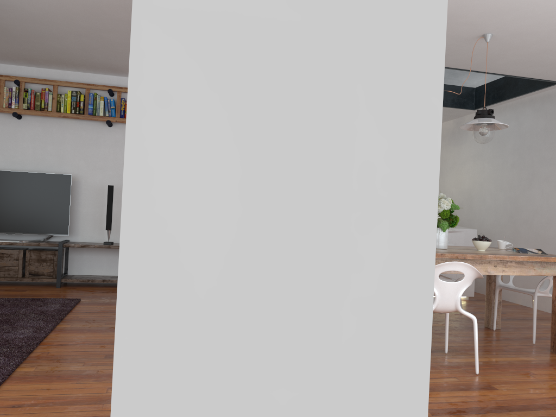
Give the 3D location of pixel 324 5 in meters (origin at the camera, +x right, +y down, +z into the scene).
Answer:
(0.11, -0.50, 1.19)

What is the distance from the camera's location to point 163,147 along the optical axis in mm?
1107

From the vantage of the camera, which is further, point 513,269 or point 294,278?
point 513,269

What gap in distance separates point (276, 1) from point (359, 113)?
0.34 m

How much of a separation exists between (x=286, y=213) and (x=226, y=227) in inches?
5.9

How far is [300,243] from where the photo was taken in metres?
1.18

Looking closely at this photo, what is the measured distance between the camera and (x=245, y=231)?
115 centimetres

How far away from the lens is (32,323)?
12.0ft

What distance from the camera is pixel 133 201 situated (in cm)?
109

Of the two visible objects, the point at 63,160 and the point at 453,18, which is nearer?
the point at 453,18

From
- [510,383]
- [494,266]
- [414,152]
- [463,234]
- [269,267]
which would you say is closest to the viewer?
[269,267]

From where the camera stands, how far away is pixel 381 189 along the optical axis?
4.03 feet

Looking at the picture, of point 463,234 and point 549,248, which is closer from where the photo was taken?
point 549,248

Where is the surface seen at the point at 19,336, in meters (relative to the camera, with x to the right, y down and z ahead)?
(-1.76, 0.88, 3.29)

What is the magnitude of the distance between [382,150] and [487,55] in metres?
3.84

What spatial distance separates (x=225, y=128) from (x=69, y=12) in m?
3.51

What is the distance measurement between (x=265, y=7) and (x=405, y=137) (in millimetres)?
475

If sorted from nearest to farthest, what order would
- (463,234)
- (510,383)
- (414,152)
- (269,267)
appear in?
1. (269,267)
2. (414,152)
3. (510,383)
4. (463,234)

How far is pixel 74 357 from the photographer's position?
2.99 meters

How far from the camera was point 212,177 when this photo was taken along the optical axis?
113cm

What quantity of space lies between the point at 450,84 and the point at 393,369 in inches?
238

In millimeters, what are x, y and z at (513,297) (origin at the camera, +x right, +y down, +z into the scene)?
(2877, 1092, 5885)

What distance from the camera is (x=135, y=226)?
110 centimetres
